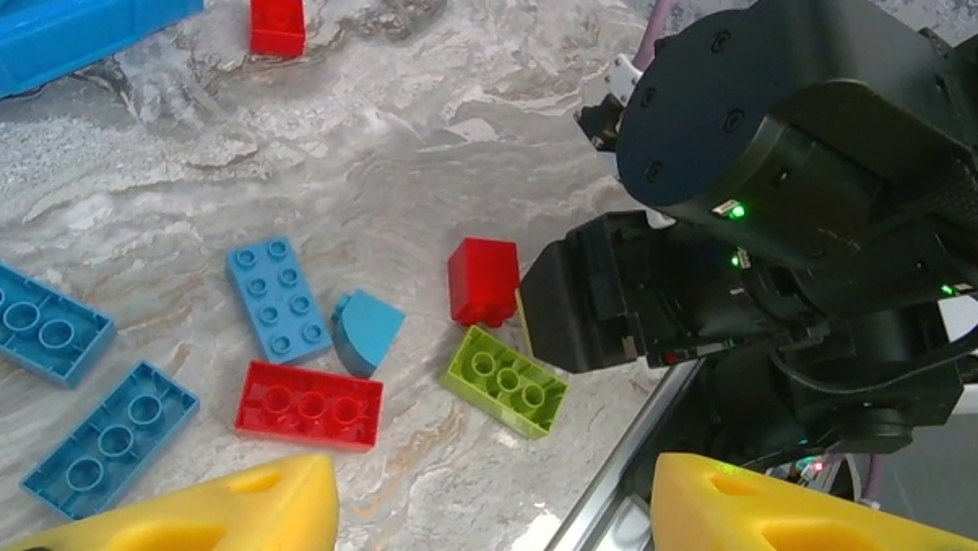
What is the current distance between the fingertips and the glossy blue bin seen at x=78, y=12? (Unit: inches) Answer in a sentence.
Answer: The gap from the gripper tips to the glossy blue bin seen at x=78, y=12 is around 12.9 inches.
